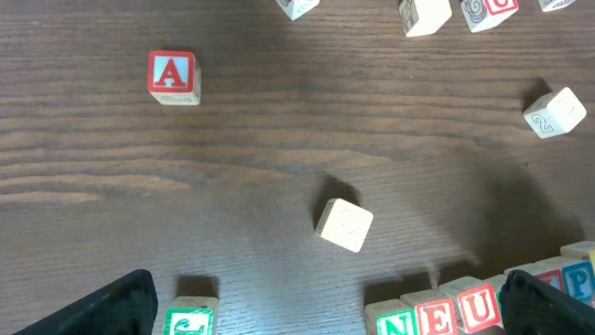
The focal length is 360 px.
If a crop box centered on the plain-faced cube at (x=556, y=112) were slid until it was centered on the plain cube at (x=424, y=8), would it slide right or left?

left

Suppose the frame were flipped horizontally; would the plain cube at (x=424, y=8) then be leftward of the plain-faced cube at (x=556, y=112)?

no

